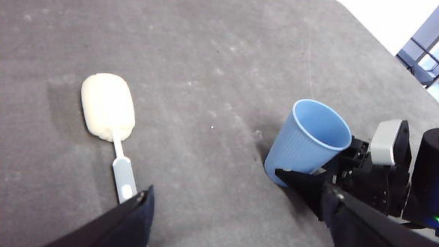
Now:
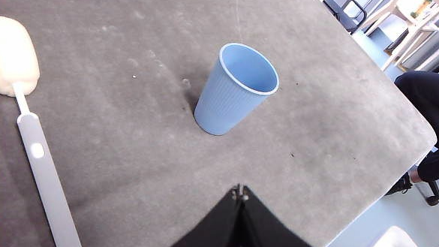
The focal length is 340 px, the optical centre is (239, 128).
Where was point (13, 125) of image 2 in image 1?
[109, 167]
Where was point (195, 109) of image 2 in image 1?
[265, 160]
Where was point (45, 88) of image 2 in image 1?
[137, 135]
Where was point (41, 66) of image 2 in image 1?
[136, 116]
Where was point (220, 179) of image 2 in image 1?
[288, 233]
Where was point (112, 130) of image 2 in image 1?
[190, 176]
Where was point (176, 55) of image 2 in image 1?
[250, 108]
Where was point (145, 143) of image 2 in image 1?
[218, 190]
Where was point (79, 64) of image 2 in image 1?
[166, 114]
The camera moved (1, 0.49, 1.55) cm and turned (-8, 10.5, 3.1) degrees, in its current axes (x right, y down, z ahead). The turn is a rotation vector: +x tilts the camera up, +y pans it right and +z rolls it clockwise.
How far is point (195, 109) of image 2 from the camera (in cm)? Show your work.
In image 1: (265, 160)
Lens distortion: small
Corrected for the turn = (265, 160) rotated by (8, -10.5, -3.1) degrees = (203, 113)
Shift in x = 203 − 195 = 8 px, too small to triangulate
Depth ≈ 46.1 cm
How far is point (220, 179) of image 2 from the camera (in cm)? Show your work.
In image 1: (288, 233)
Lens distortion: small
Corrected for the turn = (288, 233) rotated by (8, -10.5, -3.1) degrees = (229, 181)
Shift in x = 229 − 220 = 9 px, too small to triangulate
Depth ≈ 42.3 cm
